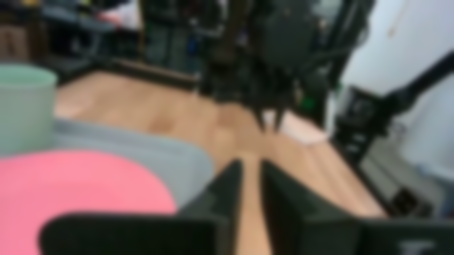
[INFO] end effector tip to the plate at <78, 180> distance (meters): 0.293
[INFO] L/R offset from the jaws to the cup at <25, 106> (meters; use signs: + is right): -0.275
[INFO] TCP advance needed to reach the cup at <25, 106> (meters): 0.190
